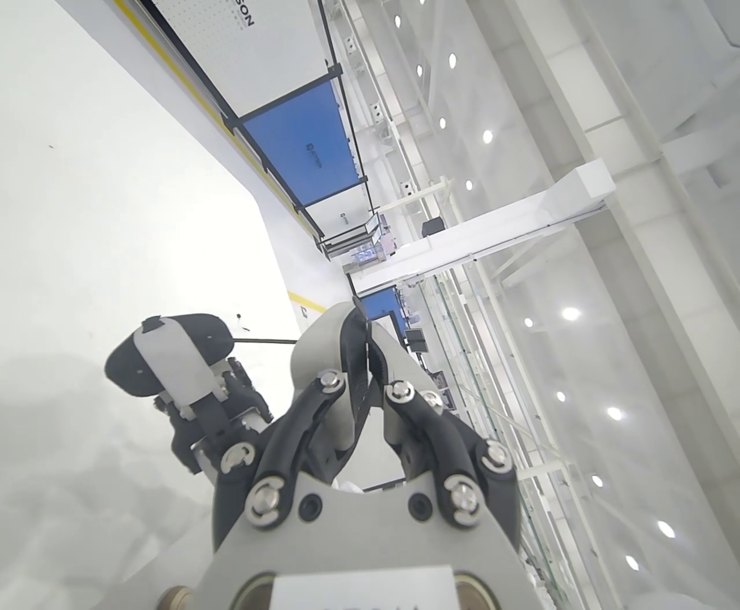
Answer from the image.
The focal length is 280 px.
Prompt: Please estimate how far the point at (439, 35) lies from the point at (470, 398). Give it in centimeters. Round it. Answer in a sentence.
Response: Going straight from the point at (439, 35) to the point at (470, 398) covers 605 centimeters.

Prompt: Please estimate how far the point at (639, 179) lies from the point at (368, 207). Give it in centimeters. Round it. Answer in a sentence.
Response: Going straight from the point at (639, 179) to the point at (368, 207) covers 289 centimeters.

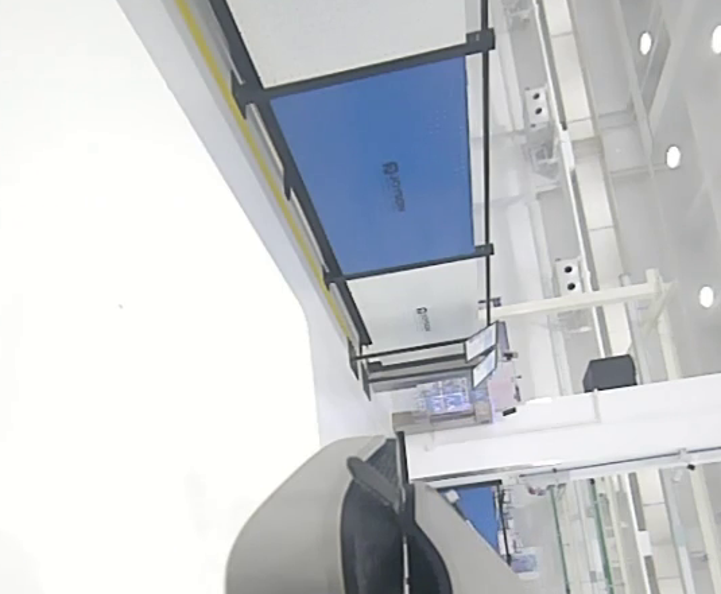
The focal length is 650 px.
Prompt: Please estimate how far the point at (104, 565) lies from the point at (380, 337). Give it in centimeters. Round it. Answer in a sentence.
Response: Going straight from the point at (104, 565) to the point at (380, 337) covers 409 centimeters.

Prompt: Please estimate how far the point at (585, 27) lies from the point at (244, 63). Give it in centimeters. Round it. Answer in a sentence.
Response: Going straight from the point at (585, 27) to the point at (244, 63) covers 572 centimeters.

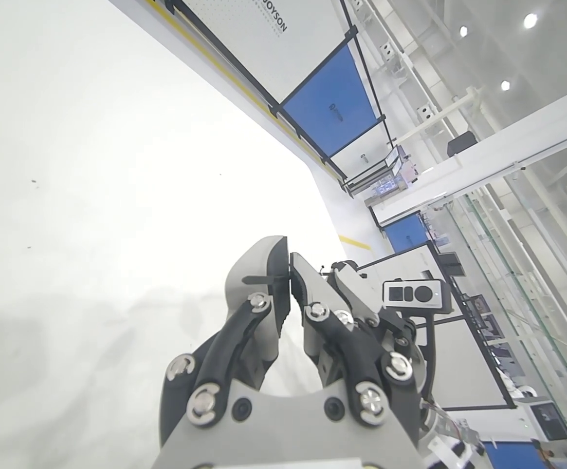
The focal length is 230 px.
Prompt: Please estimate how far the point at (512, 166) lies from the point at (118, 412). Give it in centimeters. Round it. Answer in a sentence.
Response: Going straight from the point at (512, 166) to the point at (118, 412) covers 476 centimeters.

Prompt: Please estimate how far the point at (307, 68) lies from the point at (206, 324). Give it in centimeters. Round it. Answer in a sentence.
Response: Going straight from the point at (307, 68) to the point at (206, 324) covers 252 centimeters.

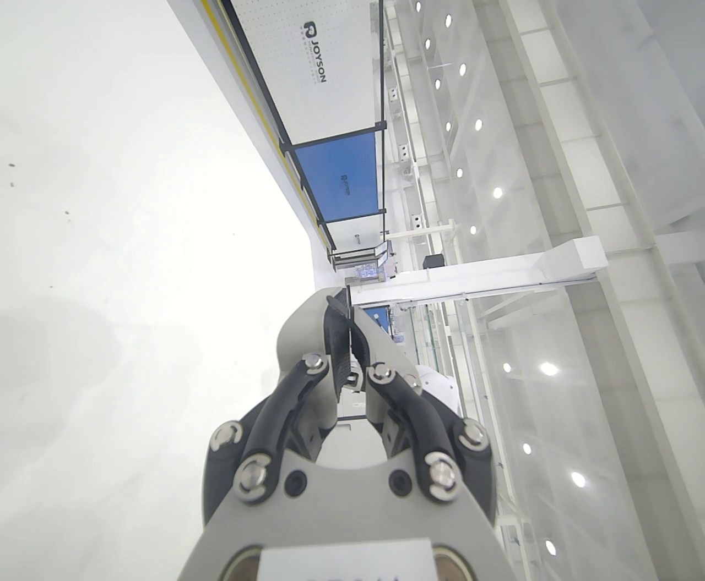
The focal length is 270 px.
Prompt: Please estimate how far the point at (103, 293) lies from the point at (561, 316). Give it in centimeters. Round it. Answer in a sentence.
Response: Going straight from the point at (103, 293) to the point at (561, 316) covers 498 centimeters.

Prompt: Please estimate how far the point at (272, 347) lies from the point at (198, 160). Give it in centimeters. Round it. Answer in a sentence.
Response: Going straight from the point at (272, 347) to the point at (198, 160) covers 29 centimeters.

